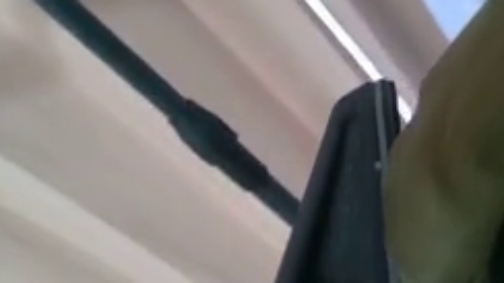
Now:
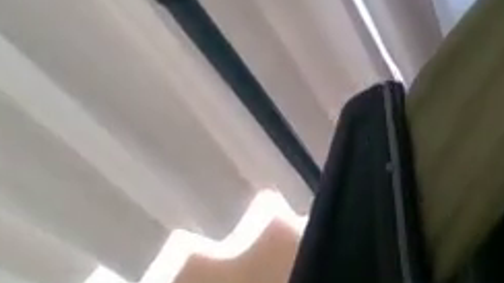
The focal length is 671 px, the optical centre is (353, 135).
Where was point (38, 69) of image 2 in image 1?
[137, 238]
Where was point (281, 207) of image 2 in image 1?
out of view
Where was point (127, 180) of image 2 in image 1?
out of view
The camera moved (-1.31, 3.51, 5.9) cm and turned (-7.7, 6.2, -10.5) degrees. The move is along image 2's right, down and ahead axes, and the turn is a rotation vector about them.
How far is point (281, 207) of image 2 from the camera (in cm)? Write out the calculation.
In image 1: out of view, so can't triangulate
Depth ≈ 116.7 cm
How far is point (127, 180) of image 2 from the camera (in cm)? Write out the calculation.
In image 1: out of view, so can't triangulate
Depth ≈ 98.2 cm
